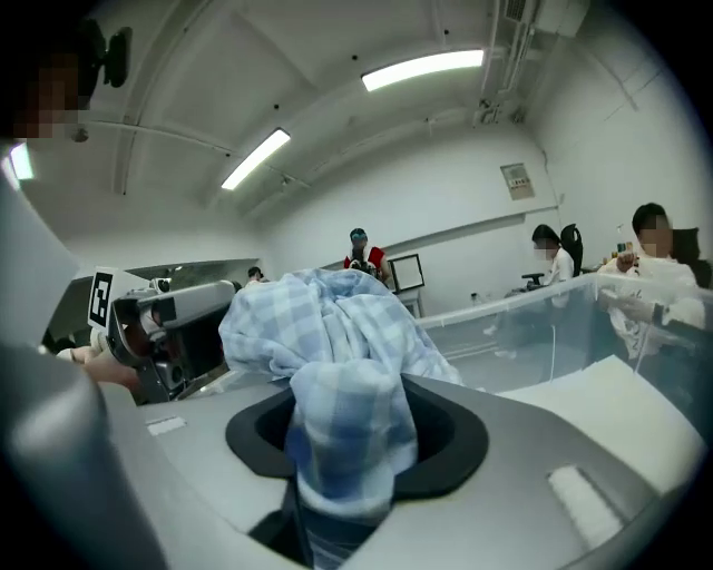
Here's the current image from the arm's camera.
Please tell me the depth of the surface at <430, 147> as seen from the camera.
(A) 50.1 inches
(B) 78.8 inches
(B) 78.8 inches
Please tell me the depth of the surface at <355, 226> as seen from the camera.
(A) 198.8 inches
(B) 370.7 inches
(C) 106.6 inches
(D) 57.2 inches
(C) 106.6 inches
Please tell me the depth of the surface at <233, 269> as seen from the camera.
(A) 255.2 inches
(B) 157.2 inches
(B) 157.2 inches
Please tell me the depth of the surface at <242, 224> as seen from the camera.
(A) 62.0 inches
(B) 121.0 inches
(B) 121.0 inches
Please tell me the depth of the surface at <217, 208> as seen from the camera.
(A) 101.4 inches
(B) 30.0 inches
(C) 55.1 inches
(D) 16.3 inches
(A) 101.4 inches
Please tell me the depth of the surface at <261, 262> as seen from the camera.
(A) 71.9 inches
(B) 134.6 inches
(B) 134.6 inches
